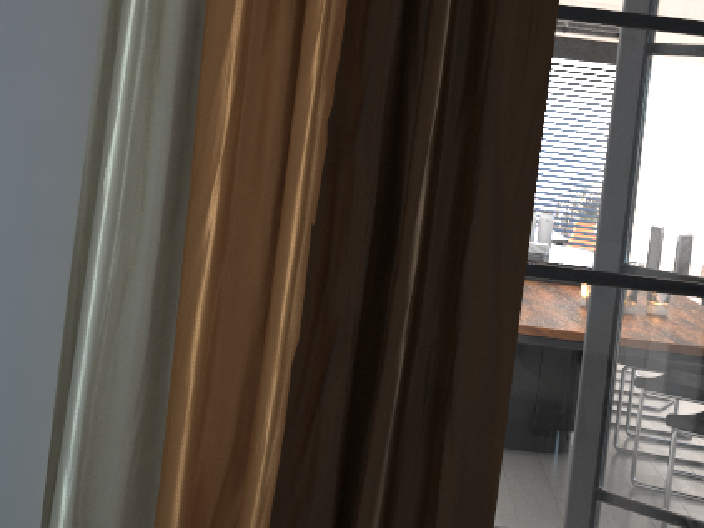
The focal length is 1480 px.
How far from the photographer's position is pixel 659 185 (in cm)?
290

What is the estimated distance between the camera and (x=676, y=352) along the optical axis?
292 cm

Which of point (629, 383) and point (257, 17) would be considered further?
point (629, 383)

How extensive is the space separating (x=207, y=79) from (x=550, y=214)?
29.9 inches

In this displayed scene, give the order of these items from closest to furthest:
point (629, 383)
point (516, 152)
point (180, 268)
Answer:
point (516, 152) → point (180, 268) → point (629, 383)

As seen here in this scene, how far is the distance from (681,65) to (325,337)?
0.90 metres

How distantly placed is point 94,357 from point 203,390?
0.68 feet

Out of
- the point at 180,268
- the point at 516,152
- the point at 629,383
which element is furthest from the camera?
the point at 629,383

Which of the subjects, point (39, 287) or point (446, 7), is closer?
point (446, 7)

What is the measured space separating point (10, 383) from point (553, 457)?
105 cm

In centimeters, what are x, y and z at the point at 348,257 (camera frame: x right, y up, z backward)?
(-1, 1, -260)

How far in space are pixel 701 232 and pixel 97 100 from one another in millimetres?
1196

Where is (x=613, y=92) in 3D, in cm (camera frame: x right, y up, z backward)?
(52, 34, -289)

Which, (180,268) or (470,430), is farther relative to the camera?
(180,268)

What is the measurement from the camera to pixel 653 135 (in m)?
2.89

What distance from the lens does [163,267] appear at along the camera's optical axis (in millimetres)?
2672

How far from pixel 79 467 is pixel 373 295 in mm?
605

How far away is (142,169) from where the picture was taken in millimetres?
2652

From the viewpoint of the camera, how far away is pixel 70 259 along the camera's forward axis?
2740 millimetres

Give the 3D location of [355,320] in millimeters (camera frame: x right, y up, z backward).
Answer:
(6, -98, -2609)

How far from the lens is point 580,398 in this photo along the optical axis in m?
2.94

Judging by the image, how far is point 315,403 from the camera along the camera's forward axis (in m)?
2.63

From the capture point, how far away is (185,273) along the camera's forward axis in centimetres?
260
